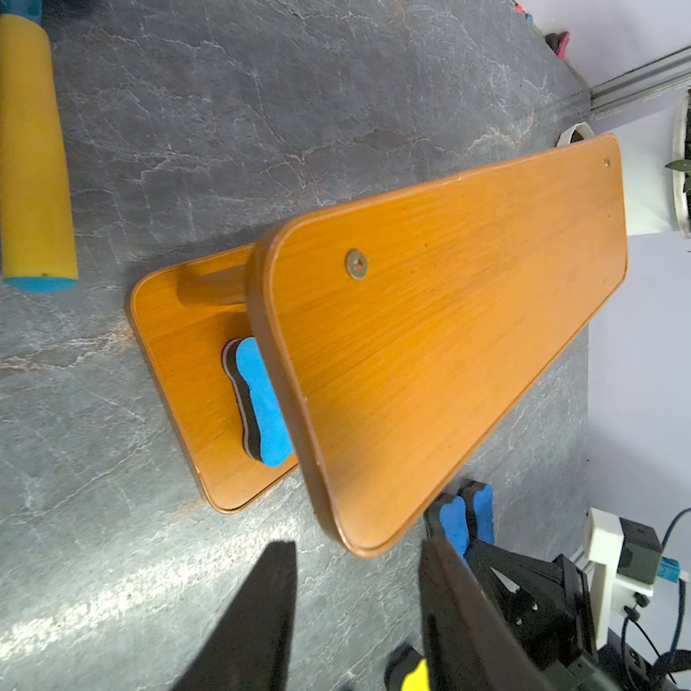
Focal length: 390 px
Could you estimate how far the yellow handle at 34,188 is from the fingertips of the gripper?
7.0 in, roughly.
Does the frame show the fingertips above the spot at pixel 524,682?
Yes.
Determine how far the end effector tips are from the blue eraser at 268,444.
Looks like 5.2 in.
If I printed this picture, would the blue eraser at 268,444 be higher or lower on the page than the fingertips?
In the picture, the blue eraser at 268,444 appears higher than the fingertips.
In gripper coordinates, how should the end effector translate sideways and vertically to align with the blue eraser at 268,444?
Move the gripper 1.8 in left and 2.3 in down.
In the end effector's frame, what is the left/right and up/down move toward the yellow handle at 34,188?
Shift 5.0 in left and 2.7 in up.
